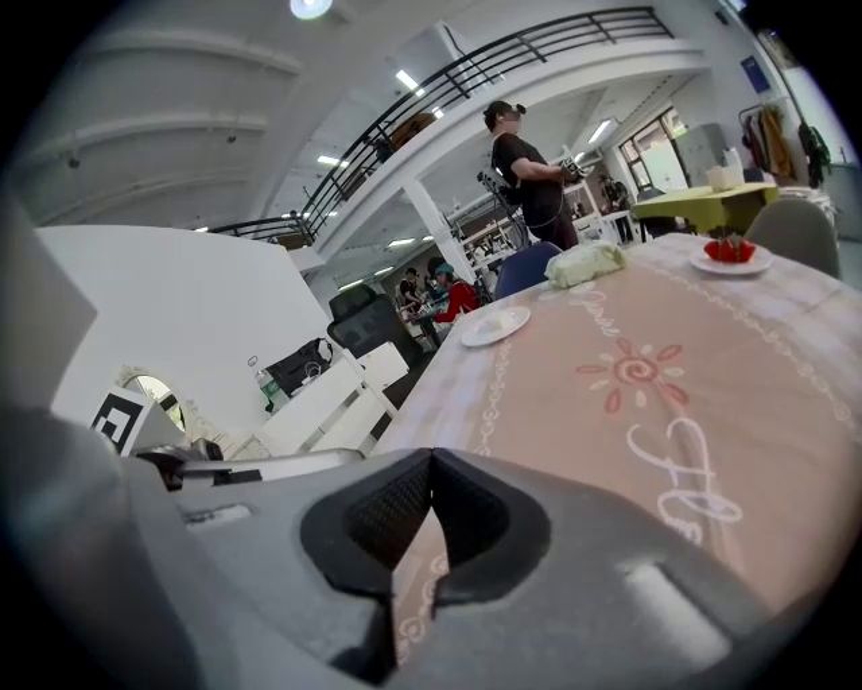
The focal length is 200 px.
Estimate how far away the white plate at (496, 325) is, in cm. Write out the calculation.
Real span ≈ 15.3 cm
Edge pixels: (462, 344), (529, 310)
Span in the image = sqrt((529 - 462)^2 + (344 - 310)^2) = 75 px
Distance = focal length * real span / span in the image = 200 * 15.3 / 75 = 40.8 cm
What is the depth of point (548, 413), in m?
0.170
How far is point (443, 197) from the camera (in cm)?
321.7
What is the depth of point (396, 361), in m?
1.331
